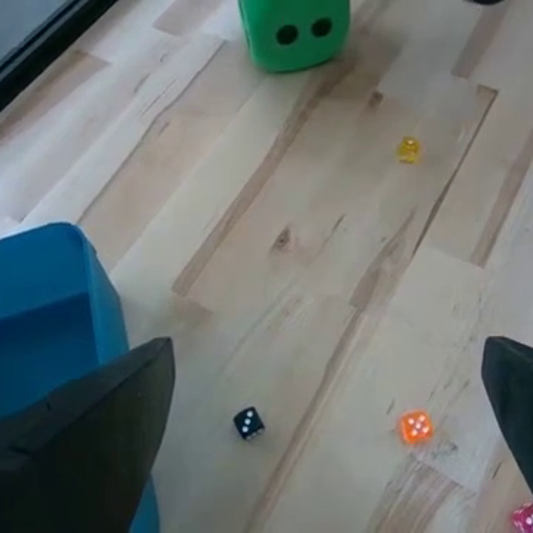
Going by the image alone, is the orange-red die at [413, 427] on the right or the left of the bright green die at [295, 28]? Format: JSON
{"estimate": "right"}

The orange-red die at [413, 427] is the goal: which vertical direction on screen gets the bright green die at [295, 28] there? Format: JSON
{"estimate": "down"}

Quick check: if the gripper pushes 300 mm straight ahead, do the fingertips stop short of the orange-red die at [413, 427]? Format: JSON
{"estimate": false}

